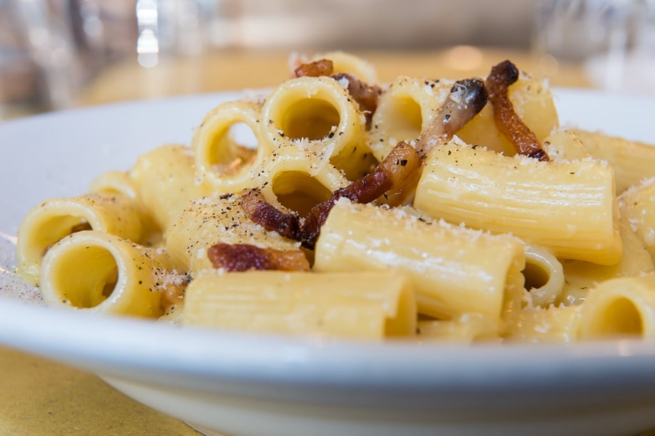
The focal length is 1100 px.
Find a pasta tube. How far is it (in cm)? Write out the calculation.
Location: (304, 303)
Opposite edges: (186, 300), (414, 307)
Apparent size = √((414 − 186)² + (307 − 300)²) = 228 px
Real size ≈ 4.3 cm
Depth = focal length × real size / apparent size = 1100 × 4.3 / 228 = 20.7 cm
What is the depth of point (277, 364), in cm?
16.6
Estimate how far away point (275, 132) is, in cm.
26.1
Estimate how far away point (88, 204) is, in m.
0.28
